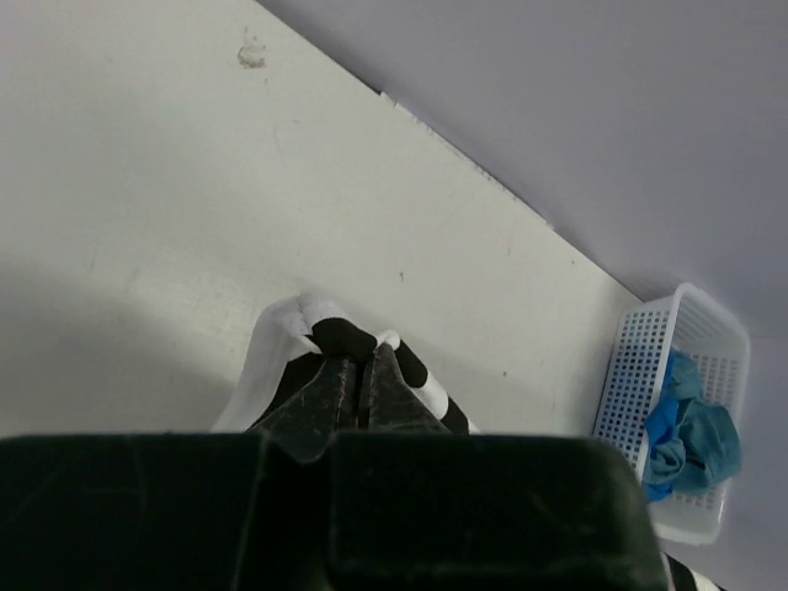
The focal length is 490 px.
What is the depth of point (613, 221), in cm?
62.7
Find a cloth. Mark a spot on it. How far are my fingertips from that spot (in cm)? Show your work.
Where the fingertips would meet: pixel (367, 354), depth ≈ 14.9 cm
Cloth: pixel (693, 437), depth ≈ 75.4 cm
Ahead = object depth - fingertip depth = 75.4 - 14.9 = 60.5 cm
Right of the fingertips ≈ 49.3 cm
Down from the fingertips ≈ 20.0 cm
Total distance = √(ahead² + right² + down²) = √(60.5² + 49.3² + 20.0²) = 80.6 cm
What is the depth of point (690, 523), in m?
0.74
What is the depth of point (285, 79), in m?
0.48
